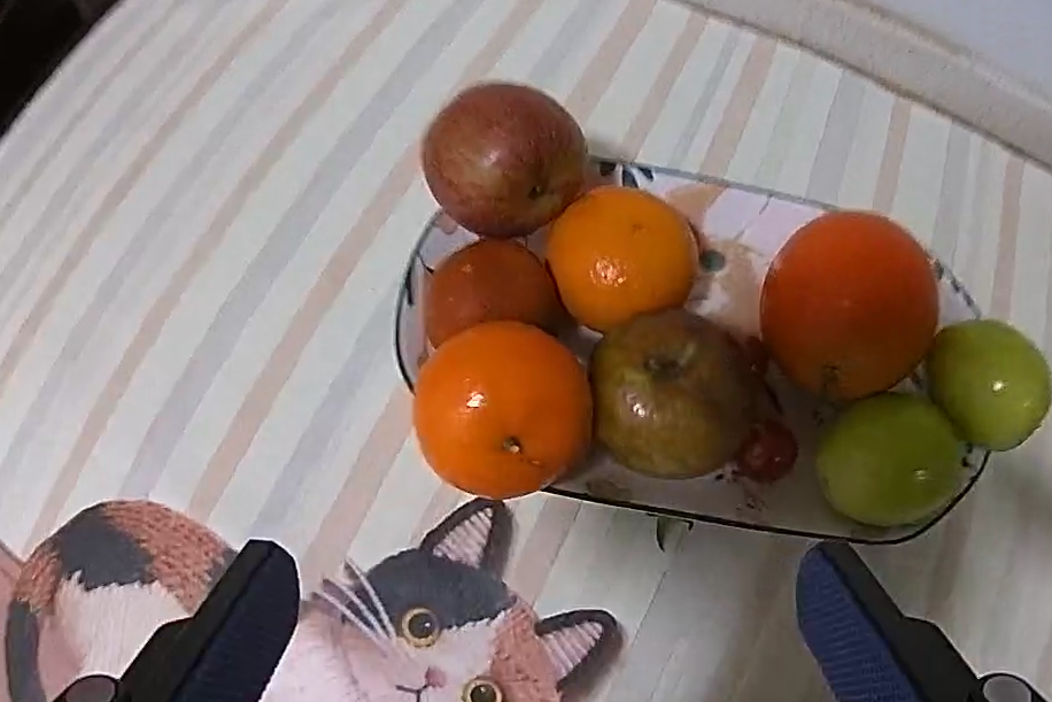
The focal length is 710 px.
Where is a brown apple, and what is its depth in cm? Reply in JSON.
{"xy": [503, 154], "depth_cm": 25.7}
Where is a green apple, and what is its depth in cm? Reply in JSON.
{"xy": [988, 377], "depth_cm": 23.9}
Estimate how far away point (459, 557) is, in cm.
28.3
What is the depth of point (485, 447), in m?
0.226
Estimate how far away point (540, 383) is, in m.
0.230
